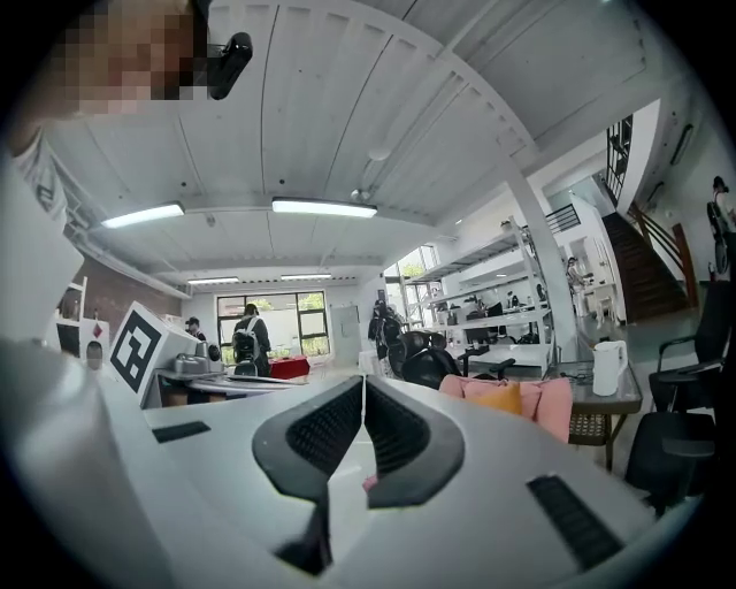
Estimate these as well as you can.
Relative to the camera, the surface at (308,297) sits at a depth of 5.5 m.
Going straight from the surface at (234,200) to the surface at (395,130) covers 1.9 m.
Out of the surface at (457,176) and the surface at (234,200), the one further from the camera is the surface at (457,176).
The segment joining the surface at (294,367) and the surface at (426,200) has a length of 3.4 m.
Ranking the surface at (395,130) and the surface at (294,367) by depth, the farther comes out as the surface at (294,367).
